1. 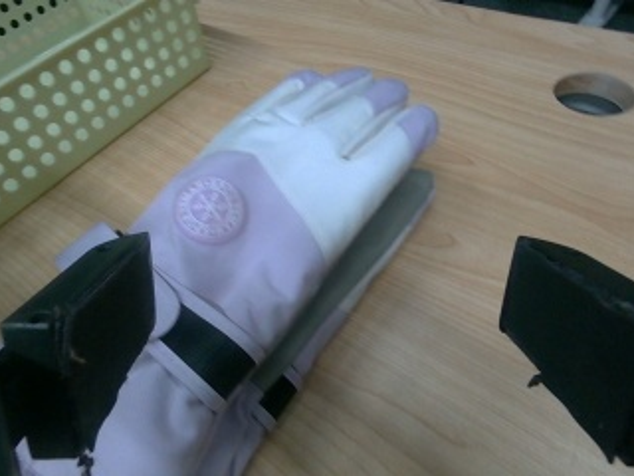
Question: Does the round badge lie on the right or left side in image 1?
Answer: left

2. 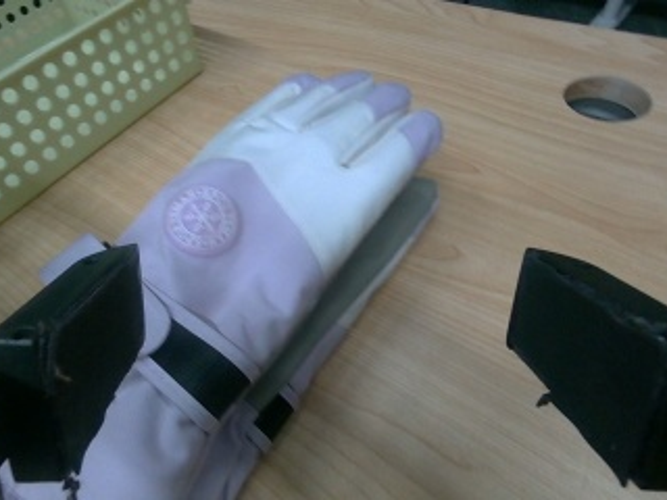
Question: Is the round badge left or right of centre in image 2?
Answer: left

